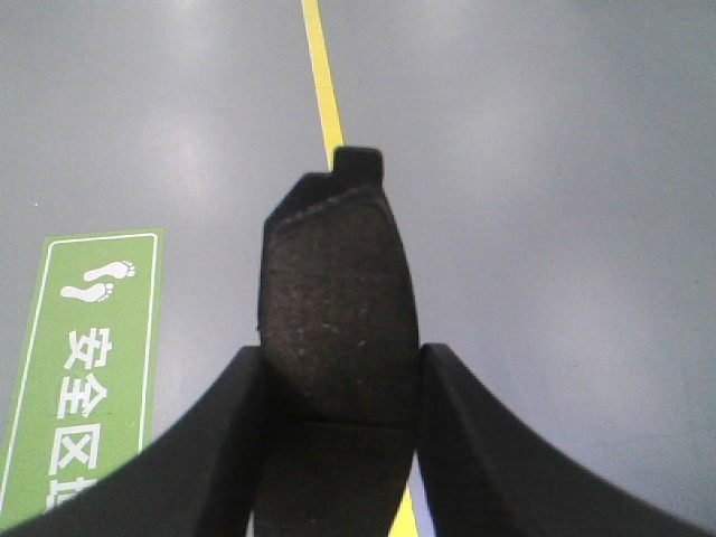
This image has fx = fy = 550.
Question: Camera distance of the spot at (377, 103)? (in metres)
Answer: 1.63m

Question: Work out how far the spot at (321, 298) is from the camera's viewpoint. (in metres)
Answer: 0.12m

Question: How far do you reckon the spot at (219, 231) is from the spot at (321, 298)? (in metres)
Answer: 1.27m

